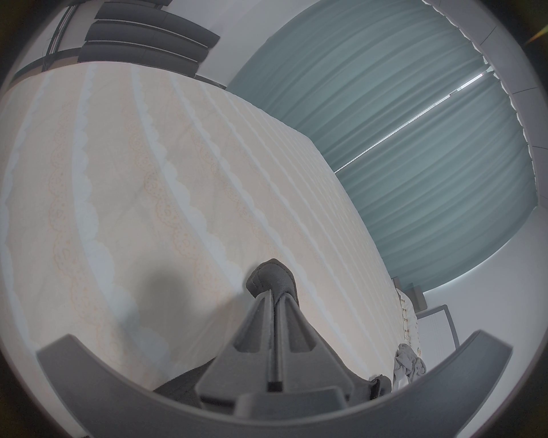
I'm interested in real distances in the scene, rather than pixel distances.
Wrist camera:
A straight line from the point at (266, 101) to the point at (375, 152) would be 117.5 centimeters long.
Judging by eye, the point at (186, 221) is 10.9 centimeters from the camera.
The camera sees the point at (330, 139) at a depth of 115.7 centimeters.
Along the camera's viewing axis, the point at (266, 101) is 129.9 centimeters out.
